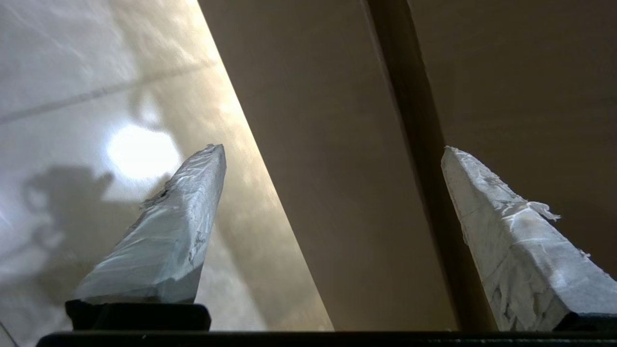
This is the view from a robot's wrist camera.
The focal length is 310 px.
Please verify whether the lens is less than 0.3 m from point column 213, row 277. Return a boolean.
false
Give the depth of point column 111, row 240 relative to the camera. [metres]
around 0.492 m
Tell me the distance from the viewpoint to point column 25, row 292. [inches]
around 16.6 in
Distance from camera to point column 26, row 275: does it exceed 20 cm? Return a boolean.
true
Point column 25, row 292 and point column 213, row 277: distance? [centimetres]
around 25.9 cm
